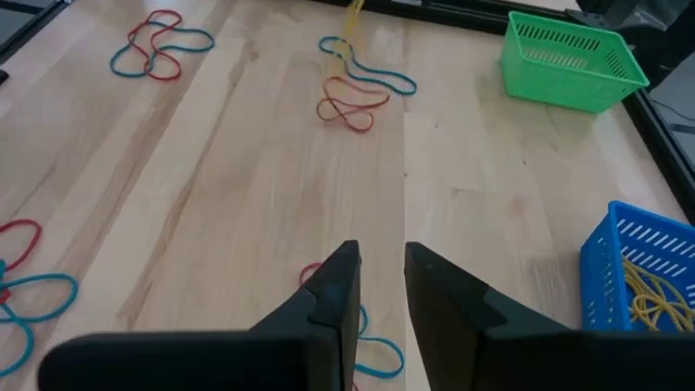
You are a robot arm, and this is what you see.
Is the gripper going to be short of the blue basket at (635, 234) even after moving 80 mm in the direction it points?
Yes

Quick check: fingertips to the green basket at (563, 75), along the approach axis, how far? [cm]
Estimated 33.1 cm.

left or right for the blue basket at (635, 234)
From what I can see, right.

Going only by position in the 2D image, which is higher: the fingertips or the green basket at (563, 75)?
In the 2D image, the green basket at (563, 75) appears higher than the fingertips.

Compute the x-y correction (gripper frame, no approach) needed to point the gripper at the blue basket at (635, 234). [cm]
The gripper should go 23.0 cm to the right and 7.6 cm down.

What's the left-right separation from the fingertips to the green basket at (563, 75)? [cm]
Roughly 23.6 cm to the right.

